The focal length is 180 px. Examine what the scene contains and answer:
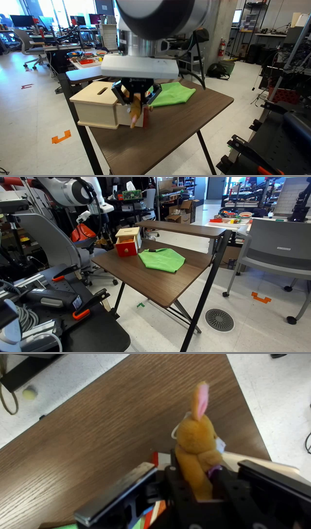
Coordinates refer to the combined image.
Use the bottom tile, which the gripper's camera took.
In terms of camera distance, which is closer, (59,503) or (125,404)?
(125,404)

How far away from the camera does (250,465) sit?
123 millimetres

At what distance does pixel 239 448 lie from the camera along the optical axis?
0.917 feet

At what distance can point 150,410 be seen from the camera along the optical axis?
9.72 inches

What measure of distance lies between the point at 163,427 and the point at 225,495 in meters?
0.174

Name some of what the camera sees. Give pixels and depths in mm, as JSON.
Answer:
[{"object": "brown toy", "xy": [195, 436], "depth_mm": 134}]

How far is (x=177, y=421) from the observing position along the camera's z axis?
0.256m

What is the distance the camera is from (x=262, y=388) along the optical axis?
3.395 feet

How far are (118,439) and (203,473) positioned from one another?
16.4 cm

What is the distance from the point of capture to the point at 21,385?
844mm

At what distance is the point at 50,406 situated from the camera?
92.9 cm

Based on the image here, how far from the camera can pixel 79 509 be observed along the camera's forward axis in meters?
0.088

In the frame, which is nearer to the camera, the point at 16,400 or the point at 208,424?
the point at 208,424

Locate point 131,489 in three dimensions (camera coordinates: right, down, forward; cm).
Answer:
(-1.4, 2.7, 10.2)

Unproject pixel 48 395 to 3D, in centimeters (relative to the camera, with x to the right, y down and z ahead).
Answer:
(-54.9, -23.5, 90.9)

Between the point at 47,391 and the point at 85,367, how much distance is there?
0.234 metres

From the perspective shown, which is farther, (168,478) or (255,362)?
(255,362)
